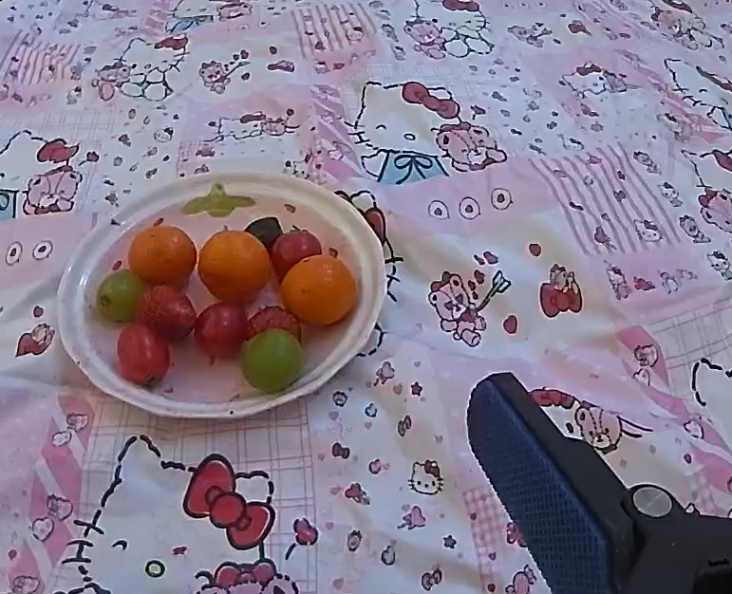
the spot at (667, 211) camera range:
36.9 cm
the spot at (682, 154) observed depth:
41.2 cm
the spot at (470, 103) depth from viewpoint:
46.8 cm
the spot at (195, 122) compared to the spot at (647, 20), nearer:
The spot at (195, 122)
